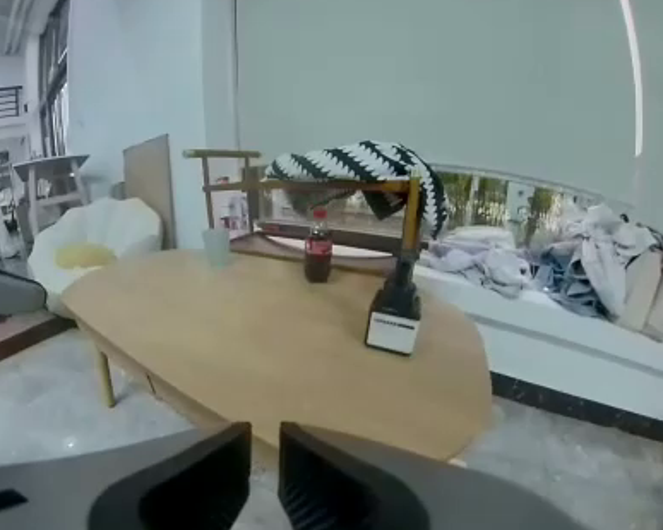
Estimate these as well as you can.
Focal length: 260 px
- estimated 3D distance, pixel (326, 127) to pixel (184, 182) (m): 0.82
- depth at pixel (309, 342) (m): 0.37
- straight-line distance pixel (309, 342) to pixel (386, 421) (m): 0.16
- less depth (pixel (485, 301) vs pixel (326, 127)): pixel (485, 301)
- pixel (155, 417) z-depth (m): 0.61
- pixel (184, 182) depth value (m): 1.27
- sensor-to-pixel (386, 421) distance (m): 0.25
